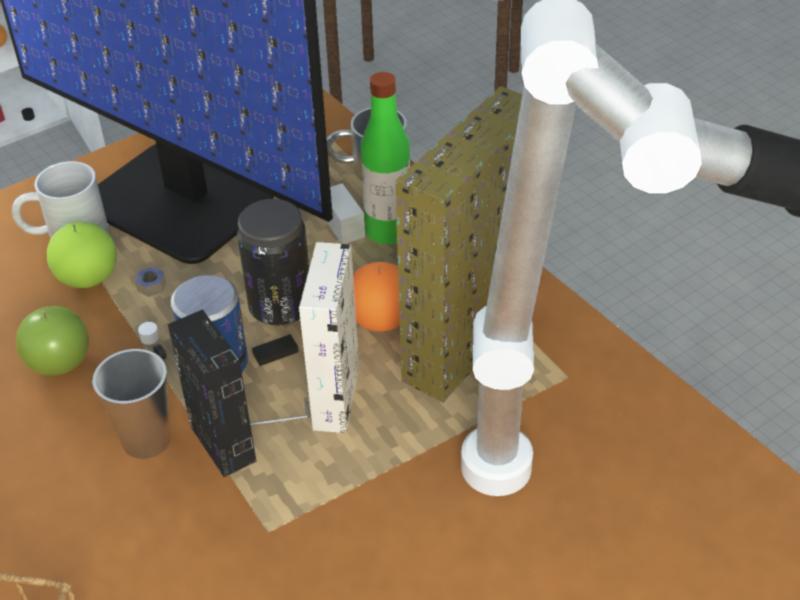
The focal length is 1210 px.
Depth to the jar located at (273,260), please. (in centimetres) Leave out the unit.
137
The spot at pixel (579,565) is how far from the camera, in centimetres? Leave out the unit.
120
The box located at (330,336) closer than the block located at (346,216)?
Yep
Would you say the spot at pixel (711,103) or the bottle located at (383,160) is farther from the camera?
spot at pixel (711,103)
